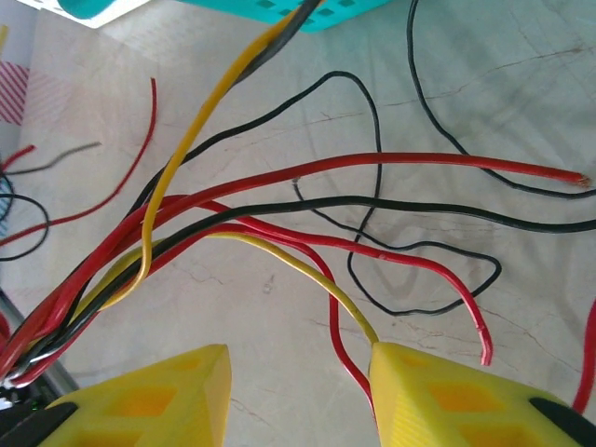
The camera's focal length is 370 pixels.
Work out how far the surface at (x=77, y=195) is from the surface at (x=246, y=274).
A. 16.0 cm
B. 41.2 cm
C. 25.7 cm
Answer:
C
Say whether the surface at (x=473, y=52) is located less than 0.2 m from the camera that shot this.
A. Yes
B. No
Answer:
A
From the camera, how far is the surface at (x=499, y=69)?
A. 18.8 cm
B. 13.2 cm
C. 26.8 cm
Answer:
B
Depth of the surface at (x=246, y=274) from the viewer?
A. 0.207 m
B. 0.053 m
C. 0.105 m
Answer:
A
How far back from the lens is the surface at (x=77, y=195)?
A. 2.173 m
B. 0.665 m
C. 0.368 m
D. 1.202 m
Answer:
C
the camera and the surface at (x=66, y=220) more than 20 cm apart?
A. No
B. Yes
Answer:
B
